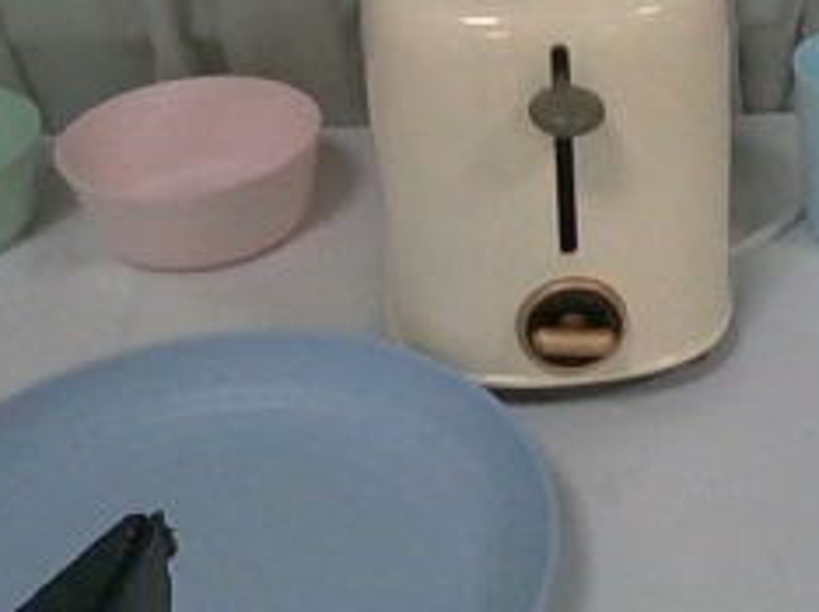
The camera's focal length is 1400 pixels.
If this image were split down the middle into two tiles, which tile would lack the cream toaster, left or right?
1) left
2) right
1

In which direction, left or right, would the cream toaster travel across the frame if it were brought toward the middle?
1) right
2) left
2

